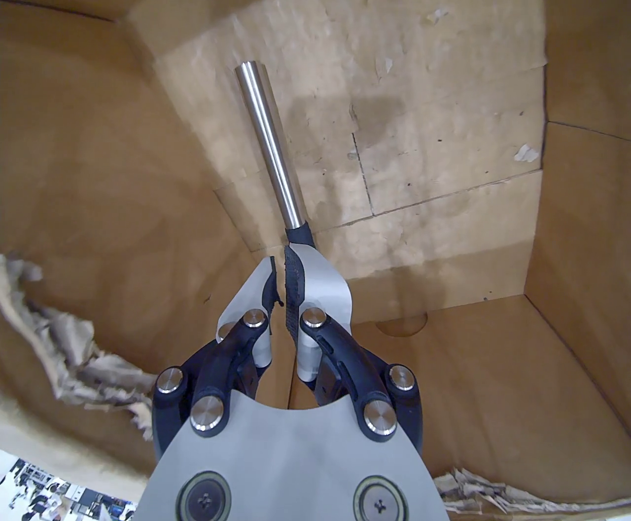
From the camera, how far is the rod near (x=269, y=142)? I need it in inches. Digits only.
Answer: 6
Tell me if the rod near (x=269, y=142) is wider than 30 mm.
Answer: no
